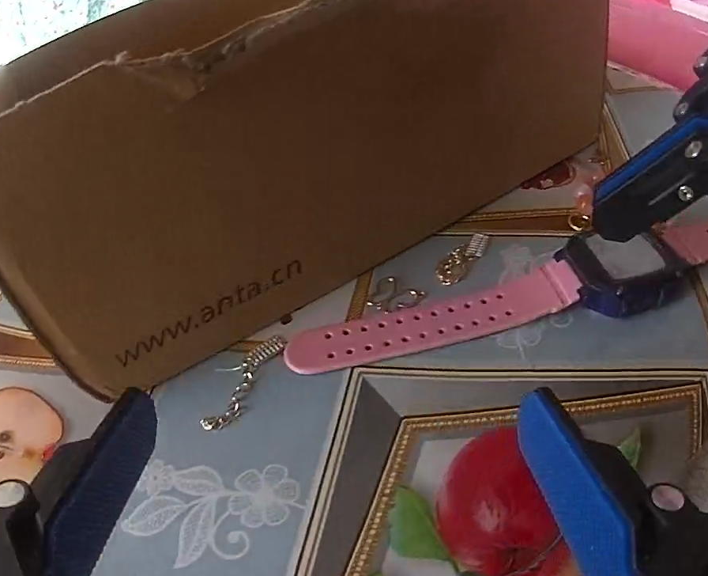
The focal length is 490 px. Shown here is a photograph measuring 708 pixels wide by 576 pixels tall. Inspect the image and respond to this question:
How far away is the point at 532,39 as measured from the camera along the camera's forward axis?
17.0 centimetres

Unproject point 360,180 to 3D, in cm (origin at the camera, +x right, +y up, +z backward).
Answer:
(0.2, 3.7, -16.3)

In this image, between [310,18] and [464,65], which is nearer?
[310,18]

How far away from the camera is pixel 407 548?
0.109 metres

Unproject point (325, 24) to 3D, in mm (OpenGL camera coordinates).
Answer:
(-7, 76, -126)

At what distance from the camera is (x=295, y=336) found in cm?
16.5

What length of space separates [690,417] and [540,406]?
7.5 centimetres

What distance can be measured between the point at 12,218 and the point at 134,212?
0.035 m

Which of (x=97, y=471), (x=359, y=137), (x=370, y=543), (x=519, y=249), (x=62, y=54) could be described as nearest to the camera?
(x=97, y=471)

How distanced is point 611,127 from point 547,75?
0.079 metres

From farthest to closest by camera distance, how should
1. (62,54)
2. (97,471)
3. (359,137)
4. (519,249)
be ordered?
(62,54)
(519,249)
(359,137)
(97,471)

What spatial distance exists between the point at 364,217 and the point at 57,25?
192.7 centimetres

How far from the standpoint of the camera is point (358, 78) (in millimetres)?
141

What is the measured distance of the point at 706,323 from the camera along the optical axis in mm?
140

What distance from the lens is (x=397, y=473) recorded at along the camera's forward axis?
4.90 inches

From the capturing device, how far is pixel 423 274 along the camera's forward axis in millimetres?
179

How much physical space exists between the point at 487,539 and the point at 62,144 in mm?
145

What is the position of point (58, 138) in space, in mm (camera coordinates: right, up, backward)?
(-73, 37, -101)

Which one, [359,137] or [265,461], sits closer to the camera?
[265,461]

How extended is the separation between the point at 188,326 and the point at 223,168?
0.055m

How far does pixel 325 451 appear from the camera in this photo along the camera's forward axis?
13.2 centimetres

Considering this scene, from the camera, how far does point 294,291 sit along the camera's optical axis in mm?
173
